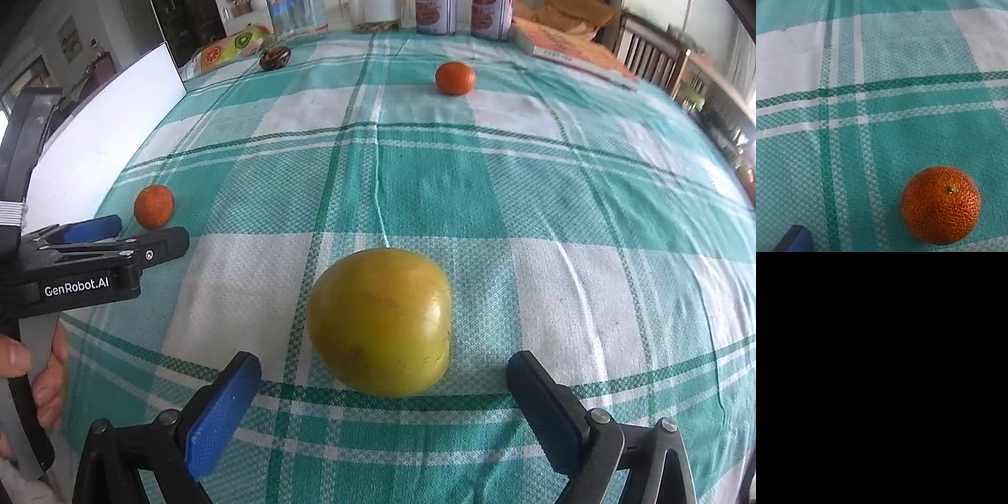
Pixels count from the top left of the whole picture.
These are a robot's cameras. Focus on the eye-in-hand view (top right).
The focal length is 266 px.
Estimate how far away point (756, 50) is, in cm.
16.7
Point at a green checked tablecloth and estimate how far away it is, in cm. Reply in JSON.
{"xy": [922, 62], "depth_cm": 16.4}
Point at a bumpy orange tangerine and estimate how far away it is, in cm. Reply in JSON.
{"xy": [941, 204], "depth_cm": 9.6}
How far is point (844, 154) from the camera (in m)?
0.133
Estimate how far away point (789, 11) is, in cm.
19.1
